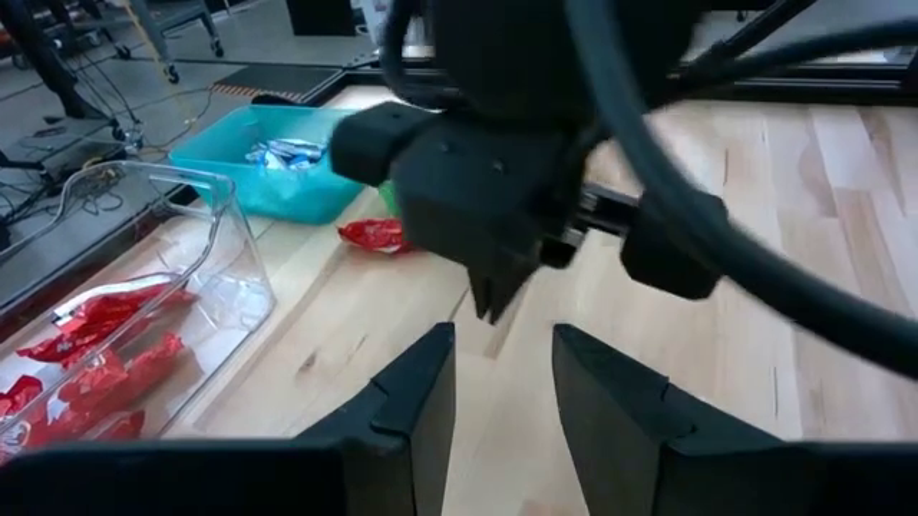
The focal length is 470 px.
Does the teal bin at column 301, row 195 lie on the left-hand or right-hand side of the gripper?
(A) left
(B) right
(A)
If the hand keeps moving straight where it points, how far until the fingertips are level with the red candy at column 375, row 234?
(A) 10.2 cm
(B) 28.7 cm
(C) 48.0 cm
(D) 17.1 cm
(B)
What side-to-side motion aligns the claw with the red candy at column 375, row 234?
(A) 8.7 cm left
(B) 8.7 cm right
(A)
Teleop check — nudging the hand 20 cm forward, would it still be short of the teal bin?
(A) Yes
(B) No
(A)
